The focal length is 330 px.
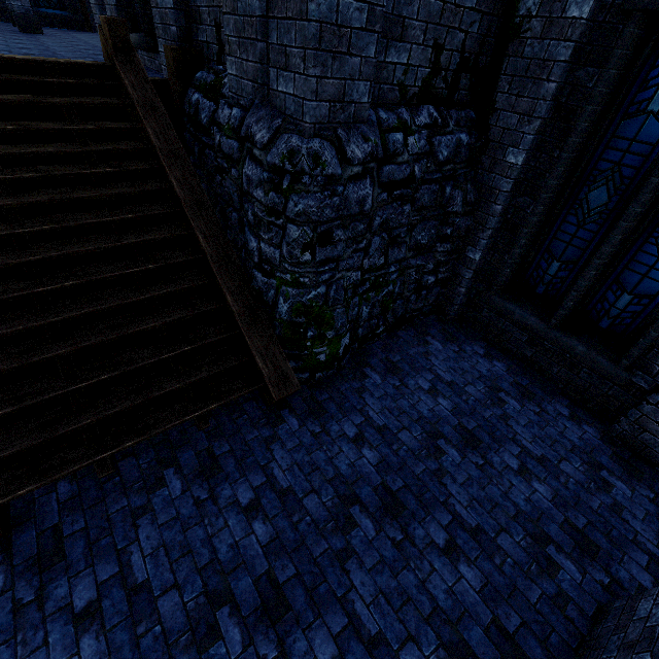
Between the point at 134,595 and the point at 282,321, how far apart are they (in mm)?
3018

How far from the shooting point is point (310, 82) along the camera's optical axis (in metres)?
3.06

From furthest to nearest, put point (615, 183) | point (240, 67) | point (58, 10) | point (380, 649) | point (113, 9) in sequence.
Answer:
point (58, 10), point (113, 9), point (615, 183), point (240, 67), point (380, 649)

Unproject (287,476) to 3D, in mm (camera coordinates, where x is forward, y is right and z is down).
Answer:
(3818, -483, 1700)

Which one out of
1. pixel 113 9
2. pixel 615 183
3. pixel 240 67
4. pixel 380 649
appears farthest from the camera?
pixel 113 9

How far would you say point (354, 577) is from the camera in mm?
3154

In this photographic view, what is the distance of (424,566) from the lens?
3.28 m

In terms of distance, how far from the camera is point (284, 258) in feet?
13.0

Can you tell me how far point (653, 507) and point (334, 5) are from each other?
6384 millimetres

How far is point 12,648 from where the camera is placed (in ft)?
8.45

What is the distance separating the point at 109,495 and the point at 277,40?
16.1ft

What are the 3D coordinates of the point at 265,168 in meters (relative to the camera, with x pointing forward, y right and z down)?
(3.76, -0.73, -1.84)

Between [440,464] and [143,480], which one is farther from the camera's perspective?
[440,464]

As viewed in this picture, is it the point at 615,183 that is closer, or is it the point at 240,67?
the point at 240,67

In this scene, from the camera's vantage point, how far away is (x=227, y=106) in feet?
14.1

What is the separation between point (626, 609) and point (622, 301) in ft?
12.1

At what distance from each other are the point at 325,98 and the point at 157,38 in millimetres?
4809

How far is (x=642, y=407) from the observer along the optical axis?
4320mm

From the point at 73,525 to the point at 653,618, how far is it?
5.01m

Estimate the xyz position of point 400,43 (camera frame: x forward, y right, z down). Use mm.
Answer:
(3658, 783, -3172)

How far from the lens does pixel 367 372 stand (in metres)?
5.19

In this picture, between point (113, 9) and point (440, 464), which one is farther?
point (113, 9)

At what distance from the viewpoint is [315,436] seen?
13.9ft
